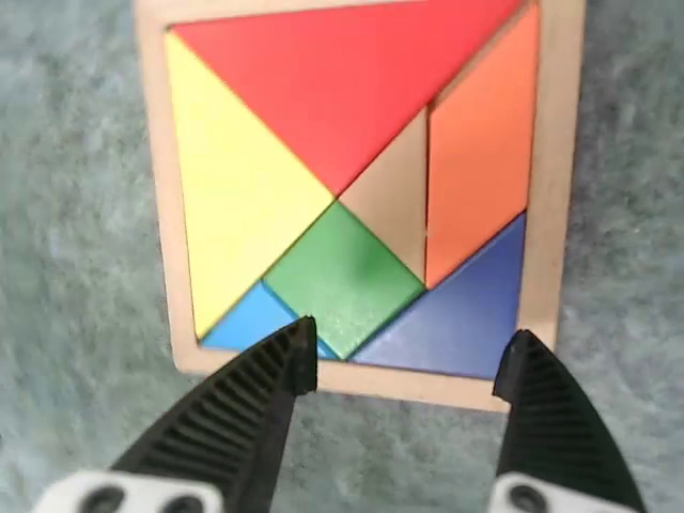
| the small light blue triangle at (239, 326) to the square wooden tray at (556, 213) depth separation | 4 centimetres |
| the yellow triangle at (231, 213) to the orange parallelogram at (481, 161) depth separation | 3 centimetres |
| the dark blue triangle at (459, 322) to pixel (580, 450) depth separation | 6 centimetres |
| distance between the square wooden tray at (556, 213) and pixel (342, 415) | 10 centimetres |
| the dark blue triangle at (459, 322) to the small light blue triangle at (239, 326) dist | 8 centimetres |
